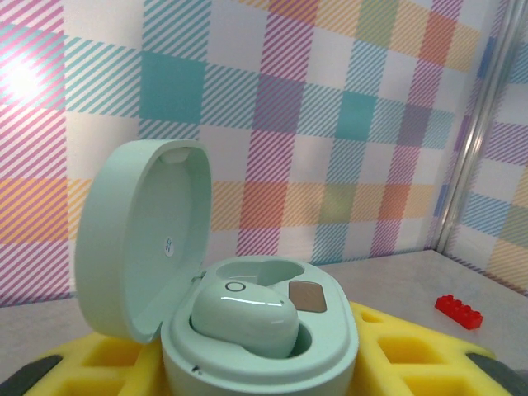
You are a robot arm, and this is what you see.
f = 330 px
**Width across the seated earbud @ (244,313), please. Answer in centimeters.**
About 1.2 centimeters.

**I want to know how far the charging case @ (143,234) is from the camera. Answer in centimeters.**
About 7.1 centimeters.

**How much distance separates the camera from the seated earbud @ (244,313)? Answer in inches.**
About 2.3 inches.

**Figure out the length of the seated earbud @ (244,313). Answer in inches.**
About 0.8 inches.

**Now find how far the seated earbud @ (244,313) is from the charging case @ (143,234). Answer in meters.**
About 0.029 meters.

